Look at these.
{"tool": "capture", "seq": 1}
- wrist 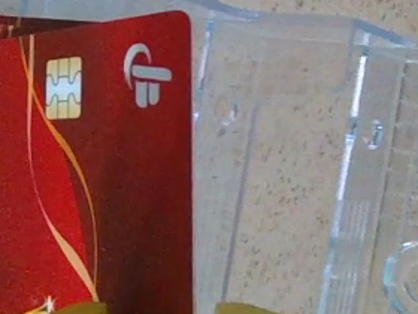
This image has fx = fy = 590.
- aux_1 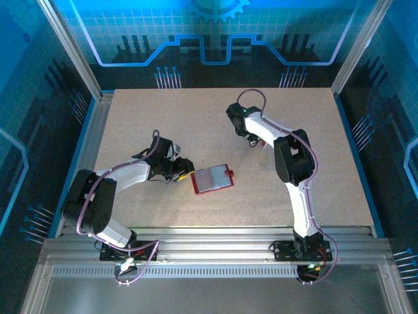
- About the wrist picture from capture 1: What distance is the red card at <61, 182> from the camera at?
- 98 mm
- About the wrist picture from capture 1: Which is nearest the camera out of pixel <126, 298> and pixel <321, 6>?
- pixel <126, 298>
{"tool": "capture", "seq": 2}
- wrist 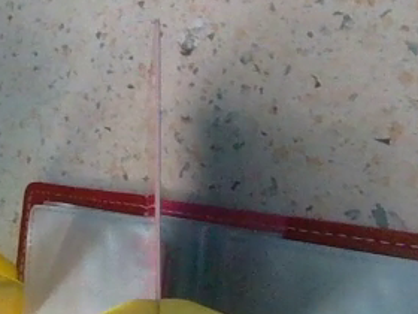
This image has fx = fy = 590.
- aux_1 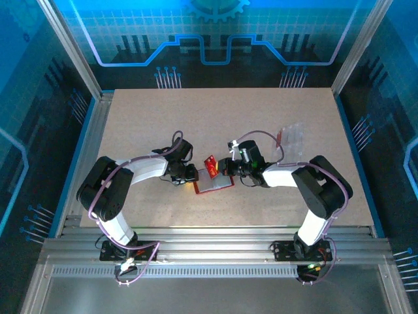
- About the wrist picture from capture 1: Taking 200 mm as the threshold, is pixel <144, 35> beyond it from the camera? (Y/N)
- N
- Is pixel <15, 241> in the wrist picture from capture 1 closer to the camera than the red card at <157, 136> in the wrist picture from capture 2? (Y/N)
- Y
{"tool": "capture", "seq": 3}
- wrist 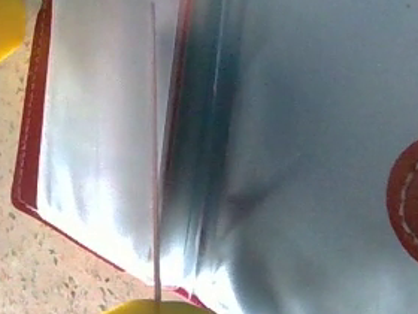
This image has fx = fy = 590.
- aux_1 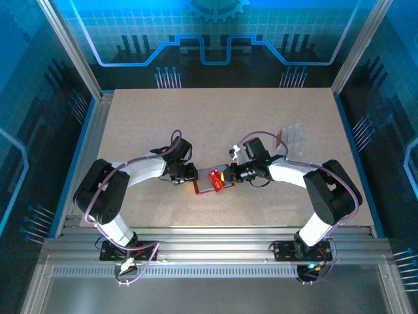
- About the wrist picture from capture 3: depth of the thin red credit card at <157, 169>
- 145 mm
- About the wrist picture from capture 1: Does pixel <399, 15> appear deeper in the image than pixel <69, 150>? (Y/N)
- Y
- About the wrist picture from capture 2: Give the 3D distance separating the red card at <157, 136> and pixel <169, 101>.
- 11 mm
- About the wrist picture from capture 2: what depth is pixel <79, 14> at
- 199 mm
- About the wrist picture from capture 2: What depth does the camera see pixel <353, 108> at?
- 133 mm
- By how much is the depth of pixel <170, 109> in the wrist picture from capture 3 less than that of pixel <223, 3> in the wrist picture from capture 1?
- 49 mm
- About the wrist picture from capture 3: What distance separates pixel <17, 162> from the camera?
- 202 mm
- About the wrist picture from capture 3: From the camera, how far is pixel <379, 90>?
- 111 mm
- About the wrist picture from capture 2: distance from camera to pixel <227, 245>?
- 141 mm
